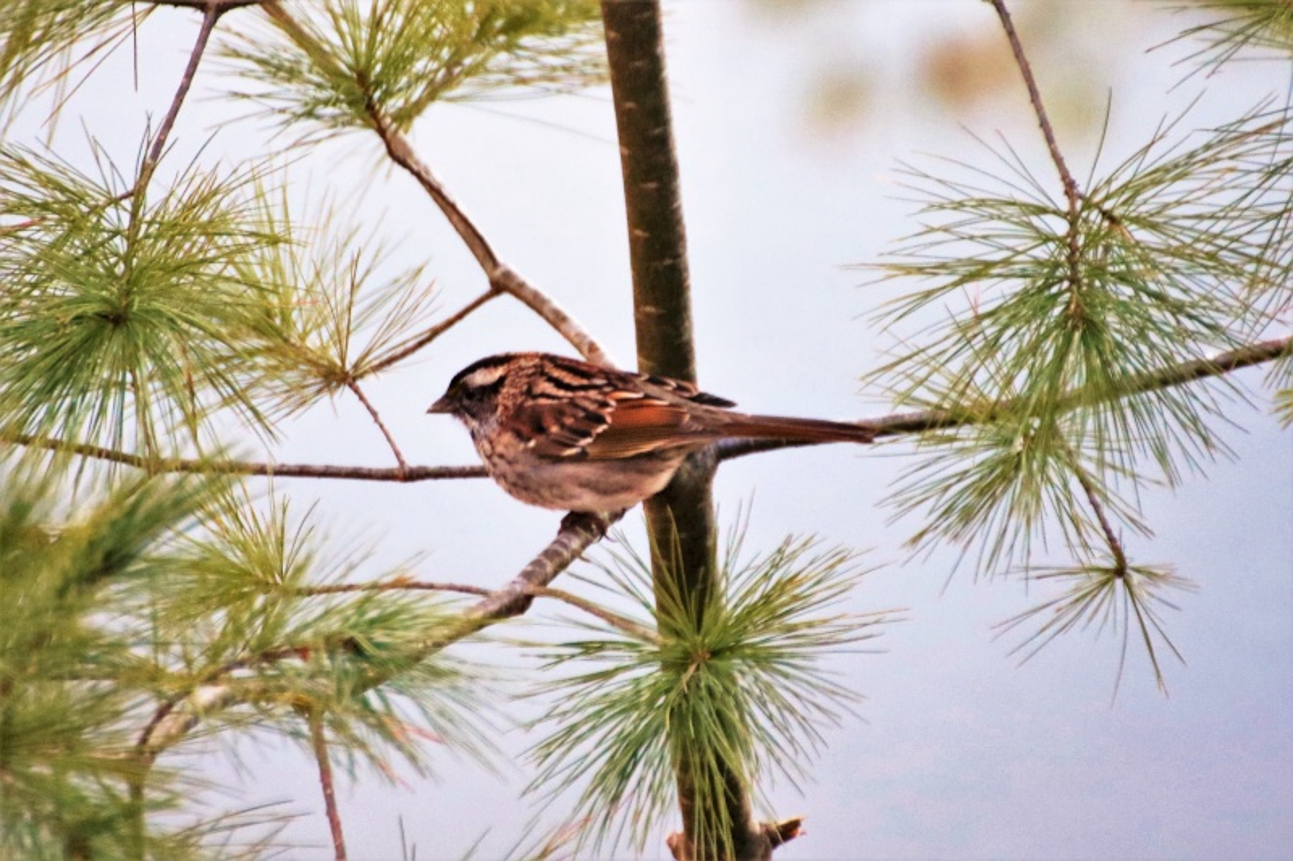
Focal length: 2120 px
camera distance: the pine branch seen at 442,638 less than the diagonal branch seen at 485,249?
Yes.
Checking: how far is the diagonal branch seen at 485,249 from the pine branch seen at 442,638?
roughly 268 mm
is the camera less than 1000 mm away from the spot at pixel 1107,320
Yes.
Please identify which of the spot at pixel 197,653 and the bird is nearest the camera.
It looks like the spot at pixel 197,653 is nearer.
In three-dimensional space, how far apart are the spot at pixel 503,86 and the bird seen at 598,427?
My estimate is 149 mm.
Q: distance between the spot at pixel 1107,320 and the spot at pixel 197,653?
Roughly 301 mm.
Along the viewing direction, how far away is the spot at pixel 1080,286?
Estimated at 670 mm.
